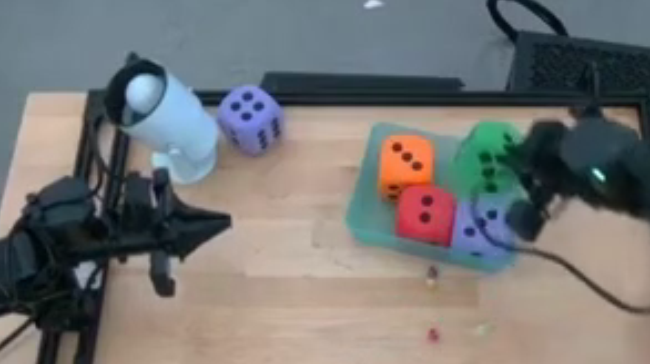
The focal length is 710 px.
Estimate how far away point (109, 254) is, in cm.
88.4
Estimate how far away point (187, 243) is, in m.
0.909
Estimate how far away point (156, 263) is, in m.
0.838
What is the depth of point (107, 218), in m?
0.881
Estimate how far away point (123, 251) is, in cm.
88.5
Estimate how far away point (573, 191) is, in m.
0.782
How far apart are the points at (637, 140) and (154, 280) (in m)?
0.557
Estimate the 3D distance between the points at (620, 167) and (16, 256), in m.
0.695
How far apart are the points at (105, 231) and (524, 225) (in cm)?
50.6
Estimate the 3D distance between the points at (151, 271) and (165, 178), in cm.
14.6
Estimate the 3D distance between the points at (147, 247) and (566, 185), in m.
0.514
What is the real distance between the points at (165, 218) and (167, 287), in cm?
10.7
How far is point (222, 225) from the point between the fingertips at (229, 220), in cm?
1.5
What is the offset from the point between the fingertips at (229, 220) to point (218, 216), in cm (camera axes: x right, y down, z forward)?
-1.3, -0.6, -0.5
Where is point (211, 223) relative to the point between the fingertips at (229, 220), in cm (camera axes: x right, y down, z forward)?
-2.0, 0.2, -1.5
